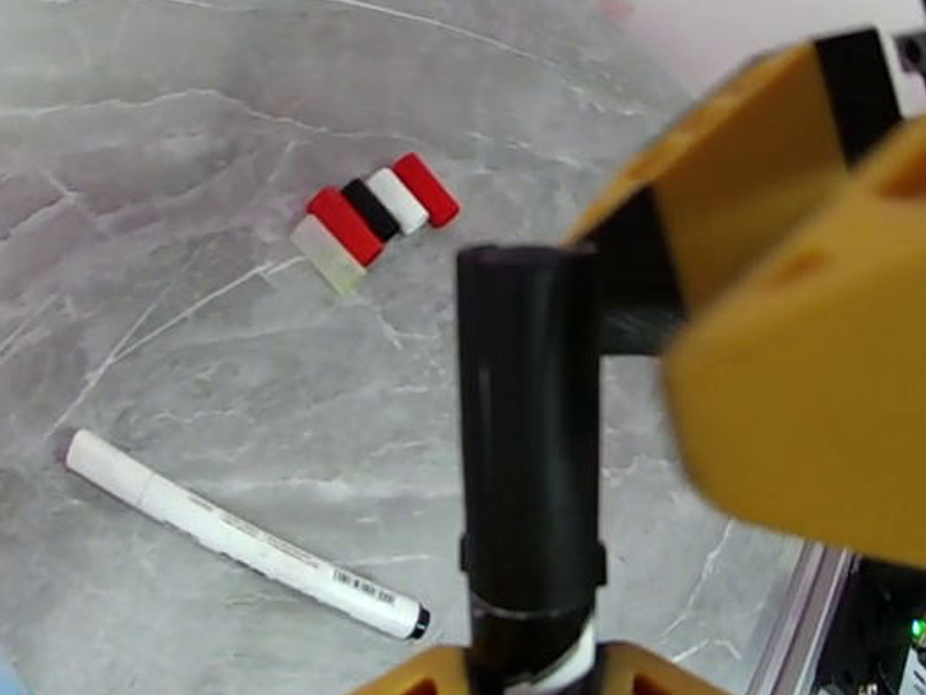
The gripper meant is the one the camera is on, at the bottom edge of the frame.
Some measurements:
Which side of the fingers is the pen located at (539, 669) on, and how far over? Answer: left by 0.3 centimetres
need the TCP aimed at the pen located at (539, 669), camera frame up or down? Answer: up
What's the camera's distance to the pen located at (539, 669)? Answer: 7.5 centimetres
